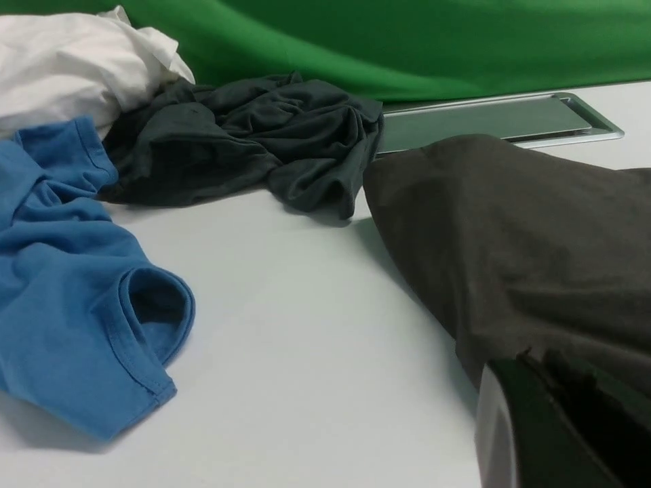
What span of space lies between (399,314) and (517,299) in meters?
0.075

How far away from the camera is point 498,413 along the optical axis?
10.5cm

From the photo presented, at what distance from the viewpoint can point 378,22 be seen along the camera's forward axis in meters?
0.619

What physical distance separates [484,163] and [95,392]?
283 mm

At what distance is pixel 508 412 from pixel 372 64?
582 millimetres

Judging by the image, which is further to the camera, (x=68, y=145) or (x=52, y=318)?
(x=68, y=145)

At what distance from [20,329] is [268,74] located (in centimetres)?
37.4

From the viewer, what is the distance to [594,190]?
0.420 metres

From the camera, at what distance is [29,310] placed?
1.147 ft

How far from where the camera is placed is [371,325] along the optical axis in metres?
0.380

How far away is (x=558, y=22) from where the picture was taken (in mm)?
638

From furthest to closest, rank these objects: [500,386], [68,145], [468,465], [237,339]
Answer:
1. [68,145]
2. [237,339]
3. [468,465]
4. [500,386]

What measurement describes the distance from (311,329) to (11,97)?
30.9 cm

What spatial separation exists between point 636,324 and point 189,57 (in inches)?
18.79

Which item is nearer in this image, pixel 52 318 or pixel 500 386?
pixel 500 386

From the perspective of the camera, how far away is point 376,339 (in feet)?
1.209

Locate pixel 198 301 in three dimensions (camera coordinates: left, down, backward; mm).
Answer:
(86, 39, -413)

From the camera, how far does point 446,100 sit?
671mm

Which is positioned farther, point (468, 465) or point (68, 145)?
point (68, 145)

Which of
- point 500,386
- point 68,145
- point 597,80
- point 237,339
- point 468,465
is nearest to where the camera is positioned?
point 500,386

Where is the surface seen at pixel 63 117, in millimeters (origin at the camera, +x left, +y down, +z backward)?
(214, -103, -495)

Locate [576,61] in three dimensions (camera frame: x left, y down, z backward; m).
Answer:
(-0.264, -0.193, -0.662)

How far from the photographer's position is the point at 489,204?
0.393 meters
